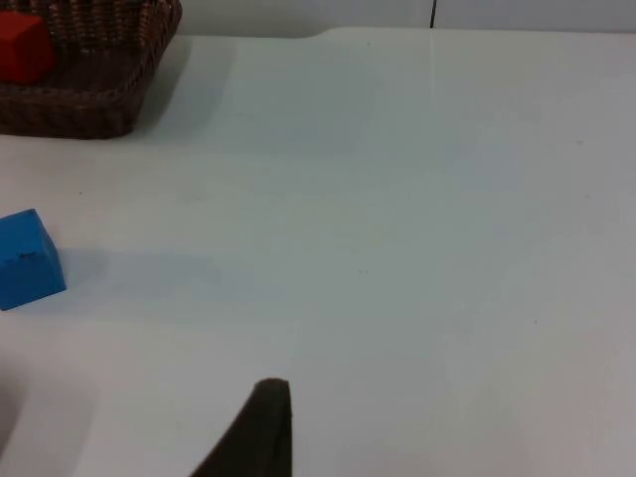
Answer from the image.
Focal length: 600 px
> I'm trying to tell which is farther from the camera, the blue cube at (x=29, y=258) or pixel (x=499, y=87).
pixel (x=499, y=87)
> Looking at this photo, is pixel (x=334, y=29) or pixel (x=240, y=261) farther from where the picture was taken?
pixel (x=334, y=29)
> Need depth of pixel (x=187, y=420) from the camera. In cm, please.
approximately 40.9 cm
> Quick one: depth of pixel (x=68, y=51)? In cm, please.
approximately 67.9 cm
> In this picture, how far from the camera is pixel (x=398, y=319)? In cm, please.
approximately 45.9 cm
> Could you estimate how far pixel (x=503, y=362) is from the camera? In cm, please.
approximately 43.4 cm
